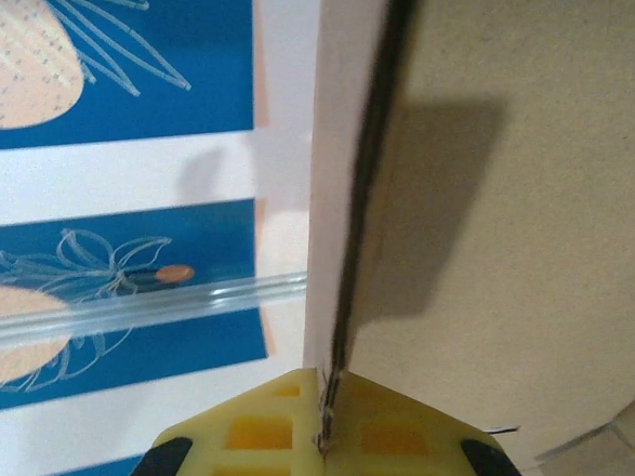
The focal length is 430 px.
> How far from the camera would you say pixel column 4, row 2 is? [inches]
12.0 inches
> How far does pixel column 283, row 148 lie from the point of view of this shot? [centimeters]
49.8 centimeters
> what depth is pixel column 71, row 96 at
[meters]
0.380 meters
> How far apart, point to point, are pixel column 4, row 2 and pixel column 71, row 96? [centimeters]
8.6 centimeters
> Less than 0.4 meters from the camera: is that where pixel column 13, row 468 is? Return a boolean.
false
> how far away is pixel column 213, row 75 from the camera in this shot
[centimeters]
39.3 centimeters
